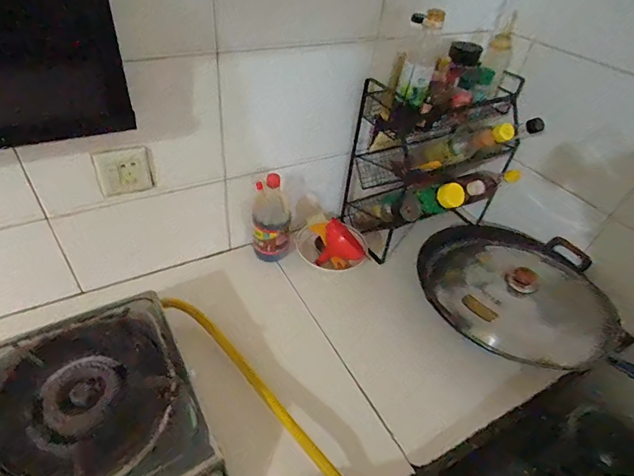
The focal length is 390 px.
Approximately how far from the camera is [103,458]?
482mm

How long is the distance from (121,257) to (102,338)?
0.24 meters

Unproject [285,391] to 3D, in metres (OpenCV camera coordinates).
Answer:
(-0.058, 0.275, 0.689)

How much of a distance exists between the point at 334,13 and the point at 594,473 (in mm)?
948

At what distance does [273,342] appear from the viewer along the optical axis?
0.74 meters

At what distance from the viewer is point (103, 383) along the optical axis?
21.78 inches

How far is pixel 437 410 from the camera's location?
91.2 centimetres

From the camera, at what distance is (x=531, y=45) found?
0.87m

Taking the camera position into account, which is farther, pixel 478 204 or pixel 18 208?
pixel 478 204

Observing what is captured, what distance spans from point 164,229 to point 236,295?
213mm

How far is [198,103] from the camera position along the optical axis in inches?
27.14

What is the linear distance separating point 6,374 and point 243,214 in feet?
1.64

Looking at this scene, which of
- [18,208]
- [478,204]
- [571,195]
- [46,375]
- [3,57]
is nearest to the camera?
[3,57]

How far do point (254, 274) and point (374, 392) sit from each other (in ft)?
1.37

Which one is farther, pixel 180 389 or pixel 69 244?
pixel 69 244

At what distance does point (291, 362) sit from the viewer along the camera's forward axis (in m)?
0.72

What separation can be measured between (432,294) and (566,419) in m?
0.30

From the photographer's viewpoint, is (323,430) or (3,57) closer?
(3,57)

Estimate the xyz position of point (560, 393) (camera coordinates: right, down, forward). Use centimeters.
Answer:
(43.7, 28.0, 72.3)

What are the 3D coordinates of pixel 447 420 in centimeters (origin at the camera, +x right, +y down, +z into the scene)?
(29.5, 41.8, 90.3)

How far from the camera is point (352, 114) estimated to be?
86.7cm

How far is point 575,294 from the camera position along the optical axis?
2.480 ft

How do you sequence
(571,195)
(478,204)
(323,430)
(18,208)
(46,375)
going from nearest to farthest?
(46,375) < (323,430) < (18,208) < (571,195) < (478,204)
